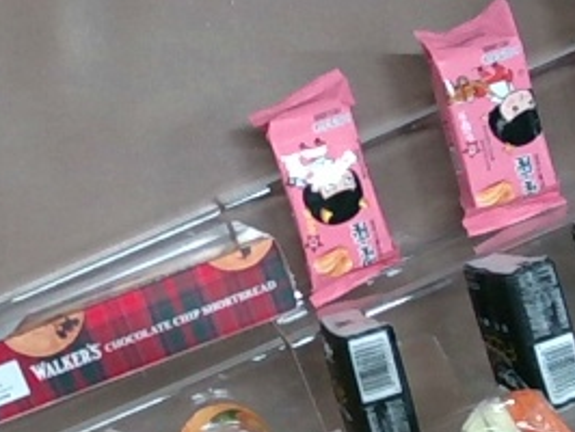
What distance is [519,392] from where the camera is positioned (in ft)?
1.321

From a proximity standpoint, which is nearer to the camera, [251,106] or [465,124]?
[465,124]

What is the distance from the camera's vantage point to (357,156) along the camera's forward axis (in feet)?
1.596

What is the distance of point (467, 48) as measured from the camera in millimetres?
498

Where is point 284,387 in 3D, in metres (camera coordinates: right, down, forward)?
(-0.002, 0.105, 0.507)

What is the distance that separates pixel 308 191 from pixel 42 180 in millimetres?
171

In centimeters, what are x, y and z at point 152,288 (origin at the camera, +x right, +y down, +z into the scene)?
(-6.9, 3.7, 42.1)

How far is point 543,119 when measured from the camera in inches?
22.68

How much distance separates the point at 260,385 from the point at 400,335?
0.099m

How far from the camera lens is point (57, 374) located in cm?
41.5

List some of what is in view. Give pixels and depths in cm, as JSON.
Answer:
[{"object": "small dark cartons", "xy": [532, 329], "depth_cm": 42.0}]

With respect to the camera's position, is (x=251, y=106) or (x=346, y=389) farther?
(x=251, y=106)

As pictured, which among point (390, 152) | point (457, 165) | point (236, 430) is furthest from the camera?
point (390, 152)

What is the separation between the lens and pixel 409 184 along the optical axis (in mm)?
560

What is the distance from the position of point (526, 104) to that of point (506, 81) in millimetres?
18

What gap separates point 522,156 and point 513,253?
2.30 inches

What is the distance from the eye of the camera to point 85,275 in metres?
0.522

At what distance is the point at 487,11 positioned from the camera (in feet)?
1.697
